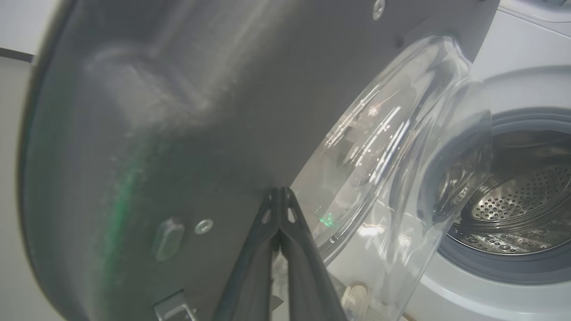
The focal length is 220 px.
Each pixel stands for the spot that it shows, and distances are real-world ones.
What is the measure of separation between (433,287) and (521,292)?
5.90 inches

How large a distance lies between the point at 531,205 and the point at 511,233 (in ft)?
0.21

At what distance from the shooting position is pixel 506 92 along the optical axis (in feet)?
1.04

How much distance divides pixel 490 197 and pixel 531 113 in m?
0.17

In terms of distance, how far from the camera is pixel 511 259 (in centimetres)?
39.6

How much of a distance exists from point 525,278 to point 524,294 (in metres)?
0.04

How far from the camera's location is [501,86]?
1.042 ft

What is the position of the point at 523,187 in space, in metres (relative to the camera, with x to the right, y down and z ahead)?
(0.415, 0.056, 0.370)

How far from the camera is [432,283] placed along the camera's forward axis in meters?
0.47

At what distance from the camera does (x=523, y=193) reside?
37.2cm

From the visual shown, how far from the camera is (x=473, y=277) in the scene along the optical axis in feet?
1.41

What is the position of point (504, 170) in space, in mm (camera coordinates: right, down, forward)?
(383, 26, 375)

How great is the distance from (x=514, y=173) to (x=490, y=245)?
0.493ft

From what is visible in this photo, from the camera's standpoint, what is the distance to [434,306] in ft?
1.57

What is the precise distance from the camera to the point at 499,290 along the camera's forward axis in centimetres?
40.8

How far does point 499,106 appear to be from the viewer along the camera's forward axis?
32.5 cm

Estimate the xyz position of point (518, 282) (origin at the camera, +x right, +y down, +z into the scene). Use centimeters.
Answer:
(43.4, 23.7, 38.8)
